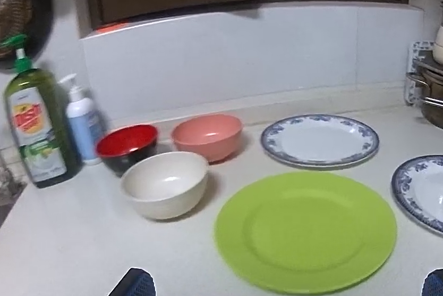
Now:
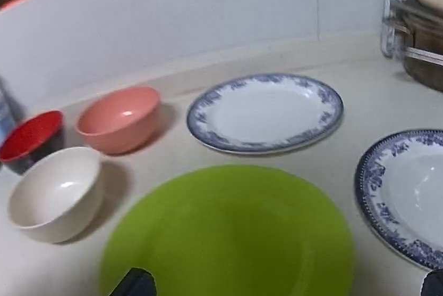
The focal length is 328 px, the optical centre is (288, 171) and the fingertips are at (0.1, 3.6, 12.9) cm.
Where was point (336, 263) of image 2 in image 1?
[383, 233]
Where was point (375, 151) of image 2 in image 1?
[403, 168]
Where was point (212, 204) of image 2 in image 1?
[294, 196]
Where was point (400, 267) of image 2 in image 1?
[424, 234]
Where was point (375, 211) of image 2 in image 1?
[407, 202]
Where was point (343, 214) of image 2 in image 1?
[388, 202]
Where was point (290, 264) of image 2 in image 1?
[350, 235]
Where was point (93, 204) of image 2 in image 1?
[199, 192]
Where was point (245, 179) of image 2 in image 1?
[317, 181]
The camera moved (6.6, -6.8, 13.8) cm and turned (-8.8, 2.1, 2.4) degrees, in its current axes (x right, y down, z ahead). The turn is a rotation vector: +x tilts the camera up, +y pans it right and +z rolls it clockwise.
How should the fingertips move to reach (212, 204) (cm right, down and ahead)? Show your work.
Same point in image 1: (294, 196)
Lens distortion: small
Without the rotation = (294, 196) rotated by (8.8, -2.1, -2.4) degrees = (282, 146)
Shift in x = 282 − 212 = 70 px
Pixels from centre = 282 − 288 = -6 px
Depth = (focal length × move right − pixels from centre × move ahead) / shift = (328 × 6.6 − (-6) × 13.8) / 70 = (2164.8 − (-82.8)) / 70 = 2247.6 / 70 = 32.1 cm
Right of the camera ≈ -7.7 cm
Down from the camera ≈ 3.3 cm
From the fingertips = (right, down, depth) − fingertips = (-7.7, 3.3, 32.1) − (0.1, 3.6, 12.9) = (-7.8, -0.3, 19.2) cm
Between the fingers? no
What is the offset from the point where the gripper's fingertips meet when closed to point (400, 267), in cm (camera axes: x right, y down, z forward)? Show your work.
Same point in image 1: (424, 234)
Lens distortion: significant, but it mostly cancels in the depth
Without the rotation = (424, 234) rotated by (8.8, -2.1, -2.4) degrees = (409, 177)
Shift in y = 177 − 267 = -90 px
Pixels from centre = 177 − 171 = 6 px
Depth = (focal length × move down − pixels from centre × move ahead) / shift = (328 × (-6.8) − 6 × 13.8) / (-90) = (-2230.4 − 82.8) / (-90) = -2313.2 / (-90) = 25.7 cm
Right of the camera ≈ 9.4 cm
Down from the camera ≈ 8.0 cm
From the fingertips = (right, down, depth) − fingertips = (9.4, 8.0, 25.7) − (0.1, 3.6, 12.9) = (9.3, 4.4, 12.8) cm
Between the fingers? no
